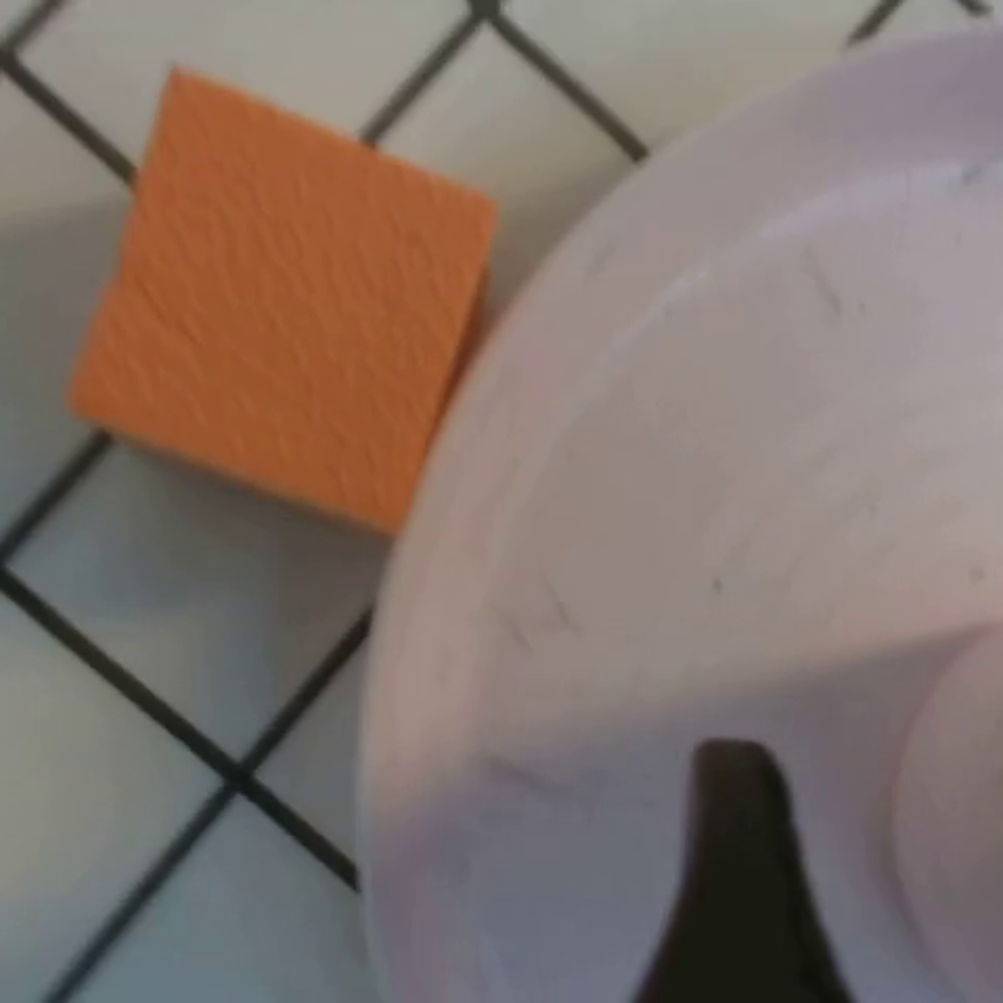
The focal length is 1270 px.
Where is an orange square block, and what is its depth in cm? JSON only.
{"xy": [281, 327], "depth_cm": 14.8}
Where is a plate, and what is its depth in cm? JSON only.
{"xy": [840, 400], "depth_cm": 19.4}
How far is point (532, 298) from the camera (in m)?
0.179
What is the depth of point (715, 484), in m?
0.190
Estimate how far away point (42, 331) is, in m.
0.181
